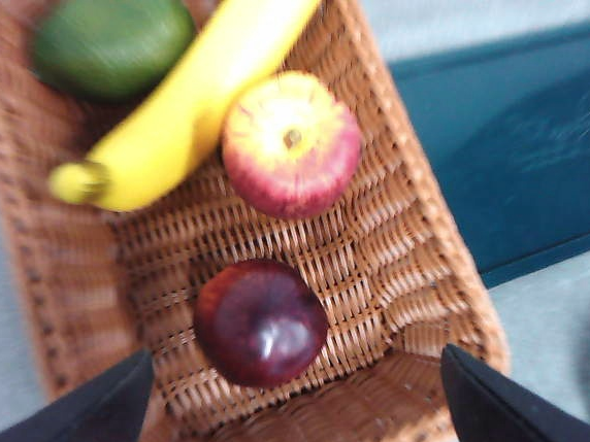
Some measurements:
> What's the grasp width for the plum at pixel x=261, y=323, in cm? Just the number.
6
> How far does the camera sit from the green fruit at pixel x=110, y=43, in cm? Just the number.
23
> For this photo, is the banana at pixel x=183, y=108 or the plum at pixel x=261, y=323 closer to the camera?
plum
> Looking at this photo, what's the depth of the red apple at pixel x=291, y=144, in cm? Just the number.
22
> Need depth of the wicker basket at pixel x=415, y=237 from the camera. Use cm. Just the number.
24
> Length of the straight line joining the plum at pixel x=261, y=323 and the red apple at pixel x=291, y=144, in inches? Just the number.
3
